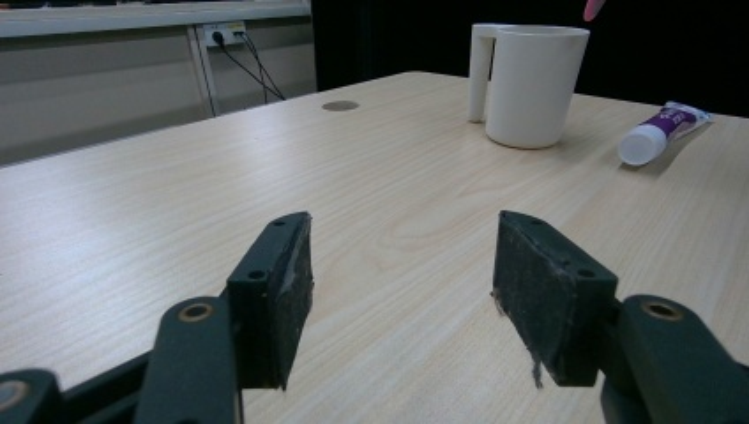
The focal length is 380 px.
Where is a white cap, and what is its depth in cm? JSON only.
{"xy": [643, 142], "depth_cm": 29.1}
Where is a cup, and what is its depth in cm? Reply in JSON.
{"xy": [539, 50], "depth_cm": 30.2}
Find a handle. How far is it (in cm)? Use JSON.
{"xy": [484, 30], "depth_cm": 36.6}
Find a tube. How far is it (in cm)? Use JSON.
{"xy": [679, 119], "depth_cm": 32.7}
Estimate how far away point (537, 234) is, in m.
0.088
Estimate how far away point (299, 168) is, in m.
0.325
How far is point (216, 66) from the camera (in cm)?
152.3
